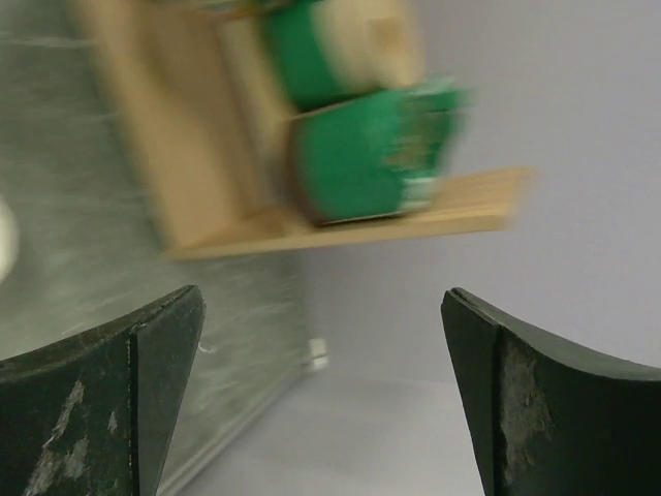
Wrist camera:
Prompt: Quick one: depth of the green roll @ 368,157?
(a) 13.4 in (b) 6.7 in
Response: (a)

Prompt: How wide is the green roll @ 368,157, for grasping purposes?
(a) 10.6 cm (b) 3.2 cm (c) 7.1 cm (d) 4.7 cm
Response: (a)

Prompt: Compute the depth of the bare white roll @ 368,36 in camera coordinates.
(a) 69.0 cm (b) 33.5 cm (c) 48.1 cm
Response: (b)

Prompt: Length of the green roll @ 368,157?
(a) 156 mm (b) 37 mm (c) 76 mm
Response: (a)

